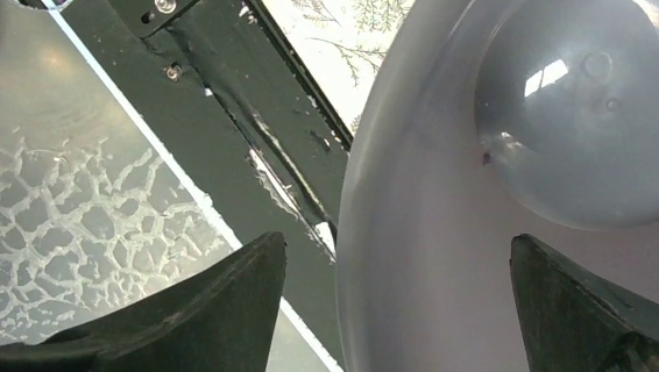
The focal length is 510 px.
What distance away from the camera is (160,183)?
42.5cm

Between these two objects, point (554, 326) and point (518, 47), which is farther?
point (518, 47)

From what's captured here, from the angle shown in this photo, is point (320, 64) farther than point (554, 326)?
Yes

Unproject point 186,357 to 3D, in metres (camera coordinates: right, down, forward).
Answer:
(-0.023, 0.028, 0.086)

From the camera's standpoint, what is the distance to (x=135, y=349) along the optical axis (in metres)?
0.07

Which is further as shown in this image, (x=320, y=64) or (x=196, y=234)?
(x=196, y=234)

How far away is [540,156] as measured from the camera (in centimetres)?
28.7

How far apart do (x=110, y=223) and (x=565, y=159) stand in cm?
36.4

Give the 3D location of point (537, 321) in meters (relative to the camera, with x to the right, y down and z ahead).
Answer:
(0.050, 0.033, 0.115)

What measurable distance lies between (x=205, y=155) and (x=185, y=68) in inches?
2.64

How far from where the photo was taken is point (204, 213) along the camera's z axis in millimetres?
425

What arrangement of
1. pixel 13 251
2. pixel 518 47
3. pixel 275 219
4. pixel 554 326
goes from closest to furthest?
pixel 554 326 → pixel 518 47 → pixel 275 219 → pixel 13 251

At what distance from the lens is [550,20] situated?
262 millimetres

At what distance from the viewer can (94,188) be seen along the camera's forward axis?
0.44 metres

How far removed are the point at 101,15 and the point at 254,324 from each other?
1.126 ft

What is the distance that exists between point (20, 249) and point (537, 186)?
437 millimetres

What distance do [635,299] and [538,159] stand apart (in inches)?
8.40

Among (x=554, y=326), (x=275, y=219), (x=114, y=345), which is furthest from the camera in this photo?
(x=275, y=219)

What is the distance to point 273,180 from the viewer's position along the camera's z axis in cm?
40.3

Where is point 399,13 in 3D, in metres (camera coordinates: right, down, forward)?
(0.049, -0.121, 0.346)

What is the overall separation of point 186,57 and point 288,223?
14.6cm

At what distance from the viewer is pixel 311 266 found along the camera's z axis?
0.42 metres

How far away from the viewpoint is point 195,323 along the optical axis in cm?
9.0
